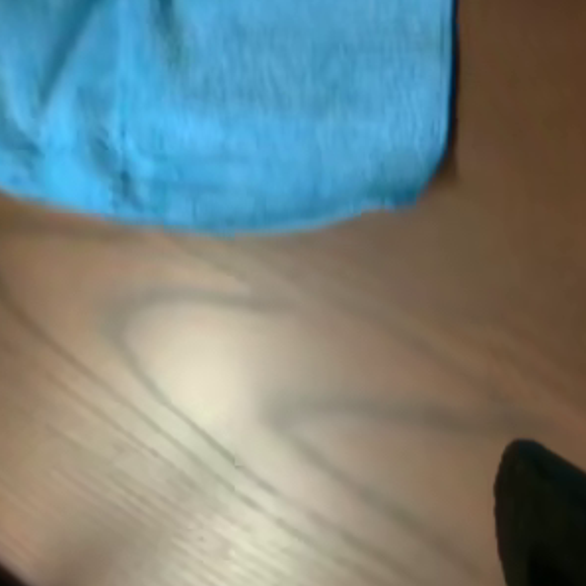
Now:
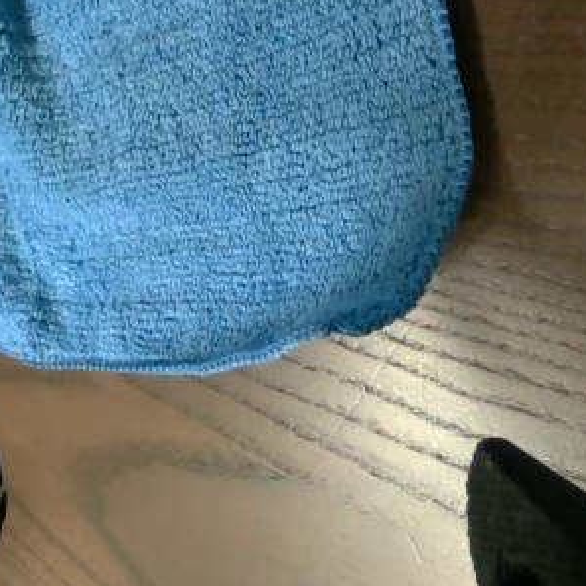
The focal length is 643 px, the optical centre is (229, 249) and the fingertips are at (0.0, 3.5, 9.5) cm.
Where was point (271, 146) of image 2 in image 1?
[335, 115]
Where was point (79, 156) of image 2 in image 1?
[195, 88]
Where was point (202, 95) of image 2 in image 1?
[296, 76]
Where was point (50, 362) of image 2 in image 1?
[124, 217]
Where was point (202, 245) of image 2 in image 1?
[268, 161]
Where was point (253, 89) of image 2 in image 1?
[331, 82]
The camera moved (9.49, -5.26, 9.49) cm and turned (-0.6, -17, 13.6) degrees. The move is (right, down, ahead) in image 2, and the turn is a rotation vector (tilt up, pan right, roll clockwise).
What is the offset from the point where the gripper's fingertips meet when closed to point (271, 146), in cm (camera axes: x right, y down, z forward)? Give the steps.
Same point in image 1: (335, 115)
Lens distortion: small
With the camera's turn undone = (335, 115) rotated by (0.6, 17, -13.6) degrees = (505, 48)
Shift in x = 505 - 271 = 234 px
Pixels from centre = 505 - 229 = 276 px
Depth = (focal length × move right - pixels from centre × move ahead) / shift = (643 × 9.49 - 276 × 9.49) / 234 = (6102.07 - 2619.24) / 234 = 3482.83 / 234 = 14.9 cm
Right of the camera = (x - centre x) × depth / focal length = (271 - 229) × 14.9 / 643 = 1.0 cm
Down from the camera = (y - centre y) × depth / focal length = (146 - 249) × 14.9 / 643 = -2.4 cm
Offset = (right, down, depth) - fingertips = (1.0, -2.4, 14.9) - (0.0, 3.5, 9.5) = (1.0, -5.9, 5.4) cm
Between the fingers? no
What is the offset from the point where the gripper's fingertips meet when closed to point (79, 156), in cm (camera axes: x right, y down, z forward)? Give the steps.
Same point in image 1: (195, 88)
Lens distortion: small
With the camera's turn undone = (195, 88) rotated by (0.6, 17, -13.6) degrees = (348, 67)
Shift in x = 348 - 79 = 269 px
Pixels from centre = 348 - 229 = 119 px
Depth = (focal length × move right - pixels from centre × move ahead) / shift = (643 × 9.49 - 119 × 9.49) / 269 = (6102.07 - 1129.31) / 269 = 4972.76 / 269 = 18.5 cm
Right of the camera = (x - centre x) × depth / focal length = (79 - 229) × 18.5 / 643 = -4.3 cm
Down from the camera = (y - centre y) × depth / focal length = (156 - 249) × 18.5 / 643 = -2.7 cm
Offset = (right, down, depth) - fingertips = (-4.3, -2.7, 18.5) - (0.0, 3.5, 9.5) = (-4.3, -6.2, 9.0) cm
Between the fingers? no
